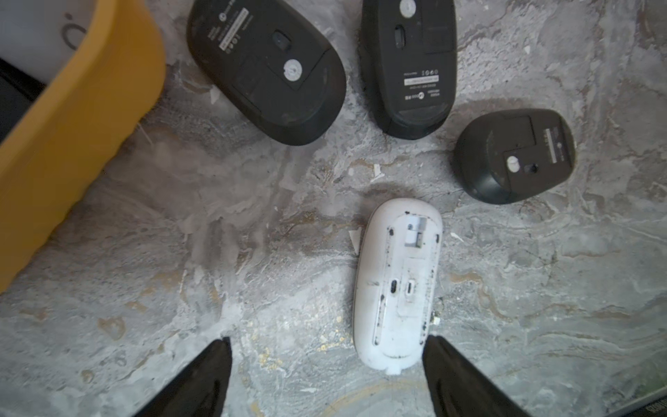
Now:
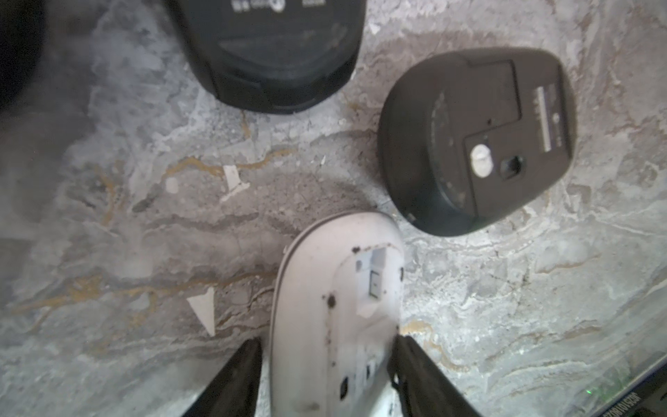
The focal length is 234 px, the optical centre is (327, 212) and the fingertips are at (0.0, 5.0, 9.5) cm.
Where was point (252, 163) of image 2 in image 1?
[387, 163]
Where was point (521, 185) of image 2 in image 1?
[538, 179]
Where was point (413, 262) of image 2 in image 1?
[471, 232]
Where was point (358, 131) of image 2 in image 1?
[440, 150]
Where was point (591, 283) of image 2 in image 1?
[614, 273]
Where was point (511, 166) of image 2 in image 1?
[531, 169]
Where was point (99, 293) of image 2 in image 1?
[313, 221]
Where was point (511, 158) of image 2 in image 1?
[531, 165]
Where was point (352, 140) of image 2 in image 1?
[437, 155]
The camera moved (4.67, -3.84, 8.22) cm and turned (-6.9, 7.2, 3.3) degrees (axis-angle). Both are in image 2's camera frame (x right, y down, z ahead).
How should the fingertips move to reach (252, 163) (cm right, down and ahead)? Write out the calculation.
Same point in image 1: (387, 163)
Lens distortion: small
Without the rotation = (387, 163) rotated by (6.9, -7.2, -3.3) degrees = (354, 132)
Shift in x = 354 - 252 = 102 px
Pixels from centre = 354 - 327 = 27 px
Depth = (focal length × move right - pixels from centre × move ahead) / shift = (234 × 4.67 - 27 × 8.22) / 102 = (1092.78 - 221.94) / 102 = 870.84 / 102 = 8.5 cm
Right of the camera = (x - centre x) × depth / focal length = (252 - 327) × 8.5 / 234 = -2.7 cm
Down from the camera = (y - centre y) × depth / focal length = (163 - 212) × 8.5 / 234 = -1.8 cm
Offset = (right, down, depth) - fingertips = (-2.7, -1.8, 8.5) - (0.0, 5.0, 9.5) = (-2.7, -6.8, -1.0) cm
Between the fingers? no
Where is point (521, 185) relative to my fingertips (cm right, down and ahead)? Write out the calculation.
Same point in image 1: (538, 179)
Lens distortion: small
Without the rotation = (538, 179) rotated by (6.9, -7.2, -3.3) degrees = (492, 144)
Shift in y = 144 - 185 = -41 px
Pixels from centre = 144 - 212 = -68 px
Depth = (focal length × move down - pixels from centre × move ahead) / shift = (234 × (-3.84) - (-68) × 8.22) / (-41) = (-898.56 - (-558.96)) / (-41) = -339.6 / (-41) = 8.3 cm
Right of the camera = (x - centre x) × depth / focal length = (521 - 327) × 8.3 / 234 = 6.9 cm
Down from the camera = (y - centre y) × depth / focal length = (185 - 212) × 8.3 / 234 = -1.0 cm
Offset = (right, down, depth) - fingertips = (6.9, -1.0, 8.3) - (0.0, 5.0, 9.5) = (6.9, -6.0, -1.2) cm
Between the fingers? no
